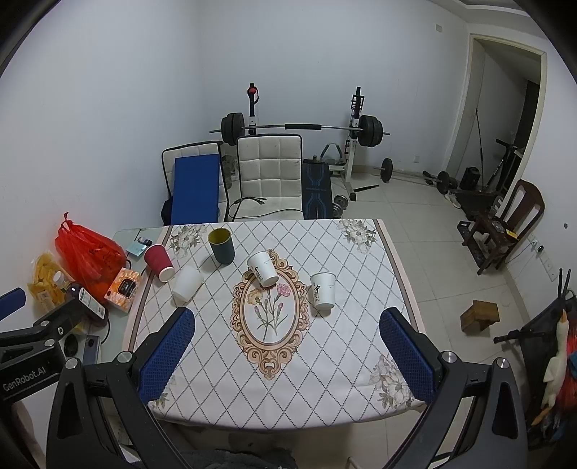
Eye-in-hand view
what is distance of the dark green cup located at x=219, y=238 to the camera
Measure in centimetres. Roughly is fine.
The dark green cup located at x=219, y=238 sits about 70 centimetres away.
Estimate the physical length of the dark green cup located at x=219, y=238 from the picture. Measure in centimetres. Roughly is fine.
My estimate is 12 centimetres.
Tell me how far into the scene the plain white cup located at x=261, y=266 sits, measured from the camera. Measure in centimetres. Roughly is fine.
The camera is 64 centimetres from the plain white cup located at x=261, y=266.
